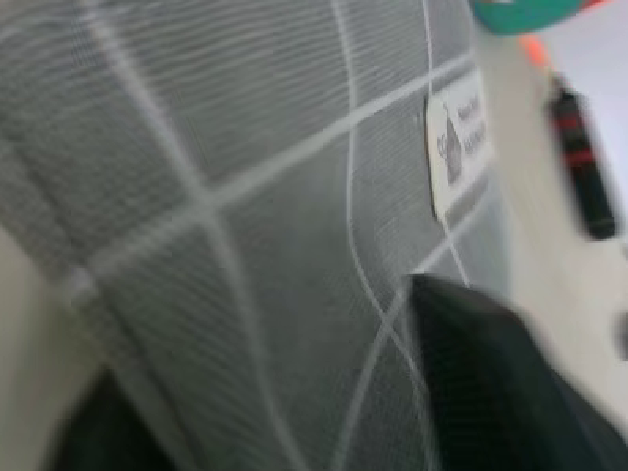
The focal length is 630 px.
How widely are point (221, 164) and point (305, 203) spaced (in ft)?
0.06

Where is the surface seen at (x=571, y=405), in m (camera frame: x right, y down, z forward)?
(0.028, 0.019, 0.069)

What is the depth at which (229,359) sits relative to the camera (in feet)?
0.22

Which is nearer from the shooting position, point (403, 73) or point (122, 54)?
point (122, 54)

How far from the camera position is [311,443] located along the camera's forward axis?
0.238 feet

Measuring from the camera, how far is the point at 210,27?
0.07 m

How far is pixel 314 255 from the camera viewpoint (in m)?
0.09

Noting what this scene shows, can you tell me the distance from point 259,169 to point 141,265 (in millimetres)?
22

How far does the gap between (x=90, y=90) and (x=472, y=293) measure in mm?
54

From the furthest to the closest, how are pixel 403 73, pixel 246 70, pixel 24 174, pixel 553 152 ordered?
1. pixel 553 152
2. pixel 403 73
3. pixel 246 70
4. pixel 24 174

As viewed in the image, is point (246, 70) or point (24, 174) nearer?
point (24, 174)

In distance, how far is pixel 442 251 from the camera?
12.9 cm

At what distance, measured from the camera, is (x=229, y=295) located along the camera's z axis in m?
0.07

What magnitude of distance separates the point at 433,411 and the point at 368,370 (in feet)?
0.04

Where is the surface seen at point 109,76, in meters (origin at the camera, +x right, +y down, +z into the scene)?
(-0.020, -0.016, 0.061)

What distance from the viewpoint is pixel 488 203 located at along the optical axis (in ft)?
0.52

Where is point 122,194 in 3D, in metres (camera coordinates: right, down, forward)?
(-0.019, -0.004, 0.061)

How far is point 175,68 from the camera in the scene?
0.223 ft

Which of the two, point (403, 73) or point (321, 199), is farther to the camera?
point (403, 73)

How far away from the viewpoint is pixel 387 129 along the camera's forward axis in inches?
4.52

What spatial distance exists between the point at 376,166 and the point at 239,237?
4.4 cm

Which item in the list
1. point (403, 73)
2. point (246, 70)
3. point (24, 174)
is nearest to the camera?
point (24, 174)

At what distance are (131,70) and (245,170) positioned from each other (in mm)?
18
